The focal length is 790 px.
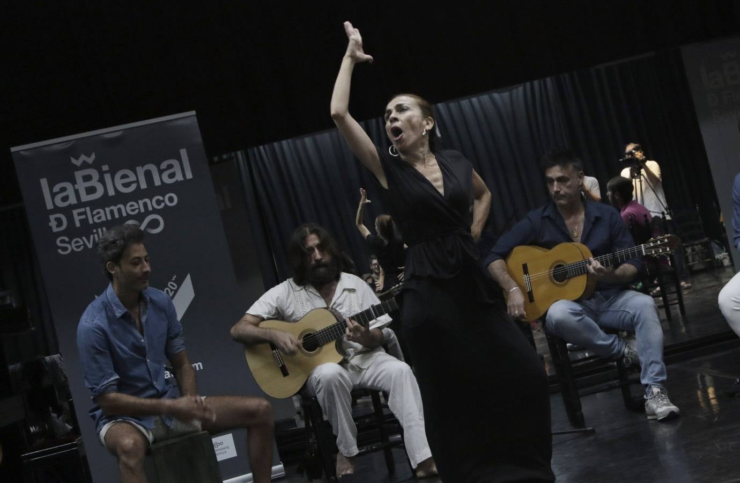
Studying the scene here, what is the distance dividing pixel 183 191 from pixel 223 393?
1177 millimetres

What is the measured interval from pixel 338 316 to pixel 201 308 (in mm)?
868

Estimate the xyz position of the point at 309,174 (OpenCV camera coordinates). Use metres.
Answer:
(-0.55, -0.61, 7.26)

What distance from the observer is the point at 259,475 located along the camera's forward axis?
3451mm

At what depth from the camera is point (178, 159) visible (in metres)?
4.56

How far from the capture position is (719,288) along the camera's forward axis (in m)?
6.99

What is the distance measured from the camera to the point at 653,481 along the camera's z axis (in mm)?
3006

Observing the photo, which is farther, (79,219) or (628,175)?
(628,175)

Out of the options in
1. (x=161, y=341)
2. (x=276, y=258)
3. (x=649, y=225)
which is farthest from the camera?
(x=276, y=258)

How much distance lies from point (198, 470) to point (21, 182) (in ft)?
6.79

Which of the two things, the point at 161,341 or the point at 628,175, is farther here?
the point at 628,175

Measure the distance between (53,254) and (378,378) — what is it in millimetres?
1935

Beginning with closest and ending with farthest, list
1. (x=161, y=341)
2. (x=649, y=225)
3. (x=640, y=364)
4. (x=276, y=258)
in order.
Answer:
1. (x=161, y=341)
2. (x=640, y=364)
3. (x=649, y=225)
4. (x=276, y=258)

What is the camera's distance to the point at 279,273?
696cm

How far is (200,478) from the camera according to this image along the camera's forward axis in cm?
322

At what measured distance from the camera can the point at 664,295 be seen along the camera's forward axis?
639cm

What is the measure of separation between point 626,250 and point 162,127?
2.65 metres

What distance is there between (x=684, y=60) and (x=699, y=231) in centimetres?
162

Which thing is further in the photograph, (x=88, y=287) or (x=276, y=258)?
(x=276, y=258)

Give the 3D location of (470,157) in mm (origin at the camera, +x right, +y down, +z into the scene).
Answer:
(945, -793, 7457)

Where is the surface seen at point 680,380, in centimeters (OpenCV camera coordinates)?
(190, 85, 482)

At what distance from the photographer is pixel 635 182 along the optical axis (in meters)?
6.75

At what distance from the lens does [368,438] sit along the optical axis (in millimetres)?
4934
